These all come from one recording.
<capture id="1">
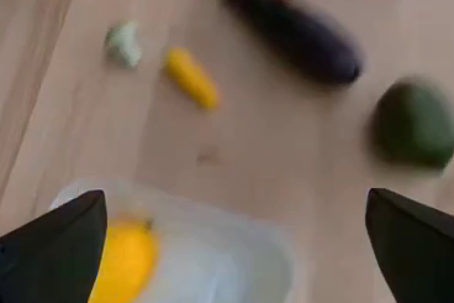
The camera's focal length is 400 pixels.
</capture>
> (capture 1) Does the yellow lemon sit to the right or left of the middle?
left
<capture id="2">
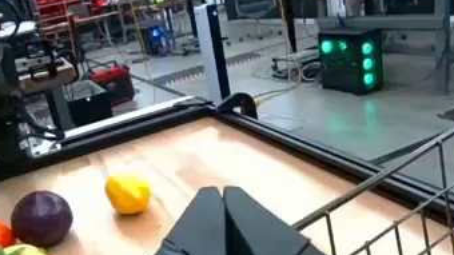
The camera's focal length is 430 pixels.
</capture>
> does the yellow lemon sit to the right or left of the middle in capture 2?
left
